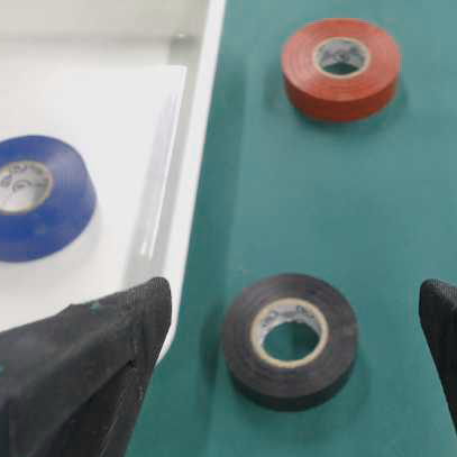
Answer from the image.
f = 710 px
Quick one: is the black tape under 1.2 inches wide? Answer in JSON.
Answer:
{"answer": false}
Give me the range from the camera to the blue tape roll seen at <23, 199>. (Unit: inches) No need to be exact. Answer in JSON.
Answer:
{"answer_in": 16}
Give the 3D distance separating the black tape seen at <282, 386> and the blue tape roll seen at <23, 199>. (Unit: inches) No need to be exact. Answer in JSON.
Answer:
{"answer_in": 8}
